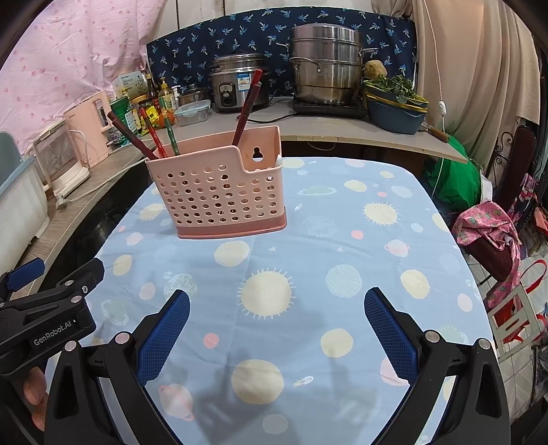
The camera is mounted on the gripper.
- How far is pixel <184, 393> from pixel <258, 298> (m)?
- 0.150 m
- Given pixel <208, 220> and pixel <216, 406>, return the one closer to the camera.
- Pixel <216, 406>
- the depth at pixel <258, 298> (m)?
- 0.253 m
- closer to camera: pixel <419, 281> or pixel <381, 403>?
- Pixel <381, 403>
